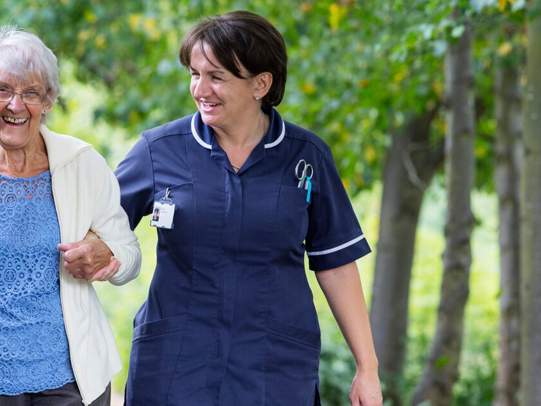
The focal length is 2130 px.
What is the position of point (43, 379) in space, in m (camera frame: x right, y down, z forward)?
(-0.64, 0.50, 5.99)

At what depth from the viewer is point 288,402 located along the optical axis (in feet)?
21.2

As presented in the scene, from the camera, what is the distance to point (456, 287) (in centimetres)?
1299

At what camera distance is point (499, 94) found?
1501 cm

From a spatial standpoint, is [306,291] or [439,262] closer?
[306,291]

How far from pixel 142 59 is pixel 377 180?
3.14 meters

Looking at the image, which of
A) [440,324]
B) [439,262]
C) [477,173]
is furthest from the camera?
[439,262]

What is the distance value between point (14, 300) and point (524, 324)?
6.08 metres

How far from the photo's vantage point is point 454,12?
1056cm

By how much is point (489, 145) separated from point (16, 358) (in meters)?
14.9

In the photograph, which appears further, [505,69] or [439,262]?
[439,262]

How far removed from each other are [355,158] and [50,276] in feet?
28.6

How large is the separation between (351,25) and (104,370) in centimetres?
941

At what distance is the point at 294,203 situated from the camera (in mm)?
6487

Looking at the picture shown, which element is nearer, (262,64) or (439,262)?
(262,64)

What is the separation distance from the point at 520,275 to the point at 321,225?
21.5ft

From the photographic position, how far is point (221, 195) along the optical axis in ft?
20.8

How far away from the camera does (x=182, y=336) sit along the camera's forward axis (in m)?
6.30

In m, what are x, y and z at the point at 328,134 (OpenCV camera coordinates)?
(0.43, -0.51, 15.82)

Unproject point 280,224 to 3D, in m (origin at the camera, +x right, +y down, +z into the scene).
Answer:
(0.03, 0.06, 6.40)

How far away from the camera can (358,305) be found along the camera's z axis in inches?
264

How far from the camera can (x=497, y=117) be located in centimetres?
1485

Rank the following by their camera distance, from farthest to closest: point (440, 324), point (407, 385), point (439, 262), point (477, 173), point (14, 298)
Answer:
1. point (439, 262)
2. point (477, 173)
3. point (407, 385)
4. point (440, 324)
5. point (14, 298)
